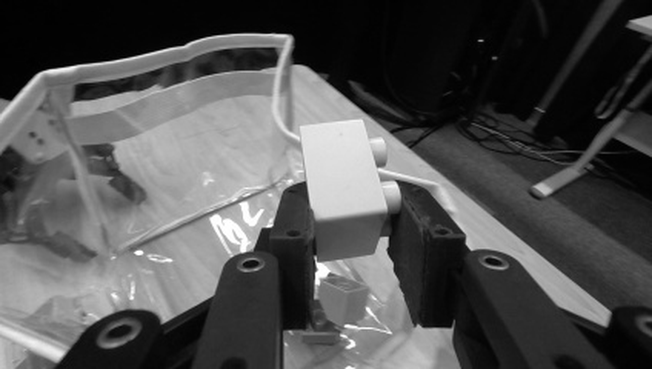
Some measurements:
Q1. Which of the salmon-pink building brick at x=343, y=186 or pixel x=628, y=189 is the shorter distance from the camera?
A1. the salmon-pink building brick at x=343, y=186

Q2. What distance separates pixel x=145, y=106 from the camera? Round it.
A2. ~24 centimeters

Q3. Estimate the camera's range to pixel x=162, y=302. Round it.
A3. ~31 centimeters

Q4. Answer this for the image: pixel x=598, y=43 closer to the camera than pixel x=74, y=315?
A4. no

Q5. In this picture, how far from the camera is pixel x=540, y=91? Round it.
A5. ~191 centimeters

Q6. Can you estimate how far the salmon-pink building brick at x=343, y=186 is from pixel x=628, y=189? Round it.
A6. ~220 centimeters

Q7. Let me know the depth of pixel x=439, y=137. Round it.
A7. ~178 centimeters

